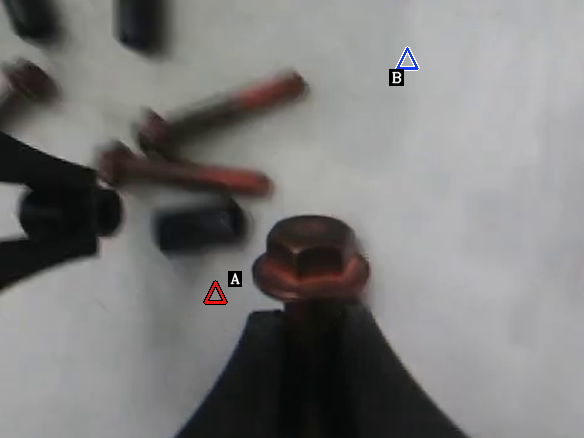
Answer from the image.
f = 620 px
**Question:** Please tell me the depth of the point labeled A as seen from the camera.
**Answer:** 256 millimetres

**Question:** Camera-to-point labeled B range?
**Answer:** 236 millimetres

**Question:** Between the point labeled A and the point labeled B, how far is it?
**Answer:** 121 millimetres

